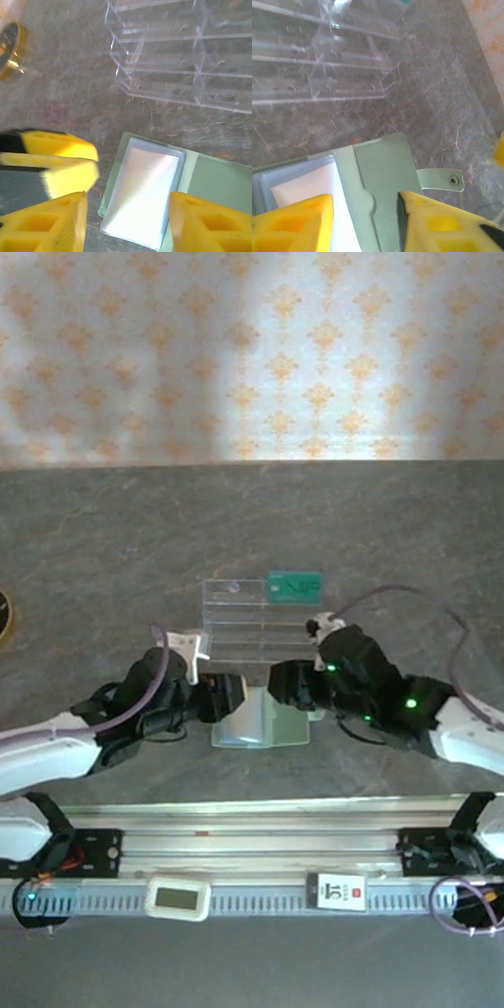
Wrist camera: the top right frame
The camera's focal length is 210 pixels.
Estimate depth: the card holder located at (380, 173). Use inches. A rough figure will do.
8in
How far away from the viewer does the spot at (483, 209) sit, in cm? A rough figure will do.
35cm
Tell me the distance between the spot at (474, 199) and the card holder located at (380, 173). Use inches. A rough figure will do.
8in
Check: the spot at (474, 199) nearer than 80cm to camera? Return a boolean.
true
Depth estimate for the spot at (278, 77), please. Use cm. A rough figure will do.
17cm
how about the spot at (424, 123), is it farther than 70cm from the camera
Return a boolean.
false
